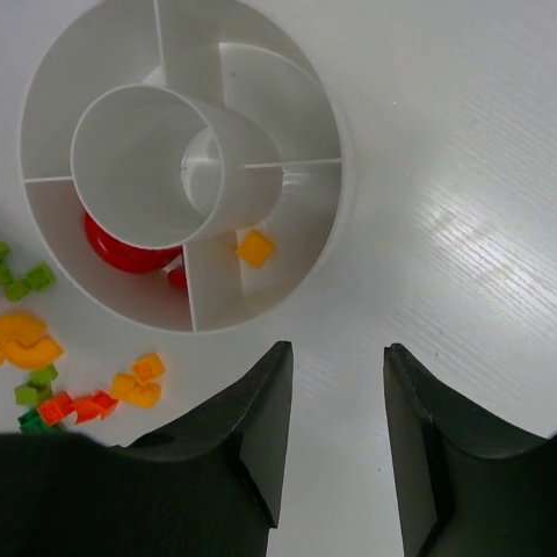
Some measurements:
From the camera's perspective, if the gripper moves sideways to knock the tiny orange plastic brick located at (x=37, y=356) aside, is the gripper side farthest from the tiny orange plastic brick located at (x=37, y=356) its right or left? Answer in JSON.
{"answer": "right"}
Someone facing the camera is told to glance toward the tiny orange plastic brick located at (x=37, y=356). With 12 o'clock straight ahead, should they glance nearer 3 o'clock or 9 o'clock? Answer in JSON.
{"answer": "3 o'clock"}
